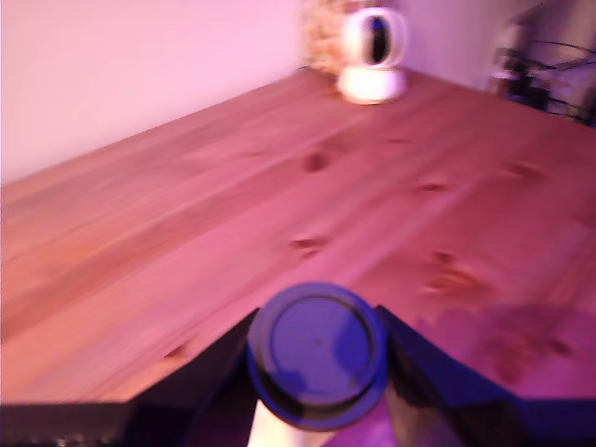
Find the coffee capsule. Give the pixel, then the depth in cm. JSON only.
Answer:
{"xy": [316, 353], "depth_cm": 10.0}

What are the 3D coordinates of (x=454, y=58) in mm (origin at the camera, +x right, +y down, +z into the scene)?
(407, -447, 1117)

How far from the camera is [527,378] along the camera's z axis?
28.8cm

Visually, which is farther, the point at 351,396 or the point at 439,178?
the point at 439,178

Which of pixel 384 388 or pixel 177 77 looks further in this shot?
pixel 177 77

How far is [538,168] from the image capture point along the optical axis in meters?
0.470

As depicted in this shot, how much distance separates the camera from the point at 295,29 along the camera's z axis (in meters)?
0.680

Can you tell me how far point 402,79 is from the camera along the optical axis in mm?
664

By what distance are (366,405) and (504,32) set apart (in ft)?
4.731

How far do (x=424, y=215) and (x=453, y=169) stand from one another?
9.4cm

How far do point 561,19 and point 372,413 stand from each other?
5.523 ft

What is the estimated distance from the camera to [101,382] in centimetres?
29.6

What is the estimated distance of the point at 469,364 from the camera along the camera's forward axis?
297 mm

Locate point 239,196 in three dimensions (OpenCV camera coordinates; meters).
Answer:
(-0.066, -0.032, 0.452)

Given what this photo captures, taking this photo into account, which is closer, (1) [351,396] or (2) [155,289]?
(1) [351,396]

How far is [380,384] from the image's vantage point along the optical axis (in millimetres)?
100

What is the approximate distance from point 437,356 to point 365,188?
0.371 metres

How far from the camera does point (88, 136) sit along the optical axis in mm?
525
